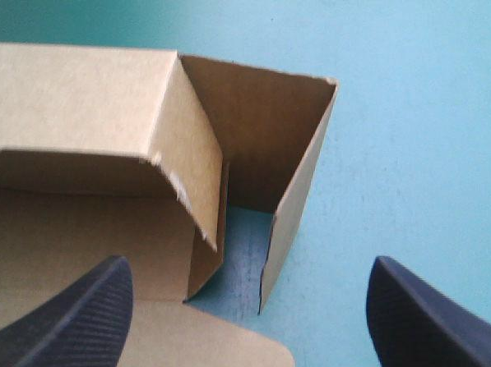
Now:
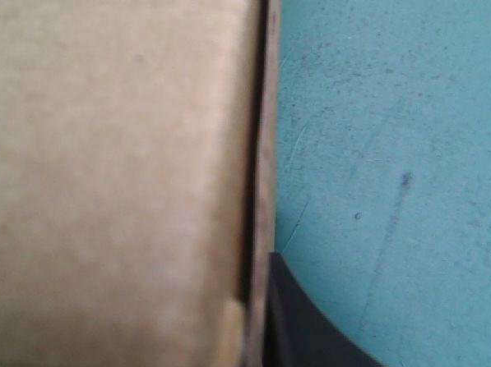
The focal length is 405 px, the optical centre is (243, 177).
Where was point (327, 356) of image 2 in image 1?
on the gripper
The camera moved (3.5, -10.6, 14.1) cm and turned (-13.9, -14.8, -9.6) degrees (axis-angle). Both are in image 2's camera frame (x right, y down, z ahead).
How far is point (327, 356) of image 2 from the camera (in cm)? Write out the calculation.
Match in image 1: it moves with the camera, so can't triangulate
Estimated depth ≈ 7.0 cm
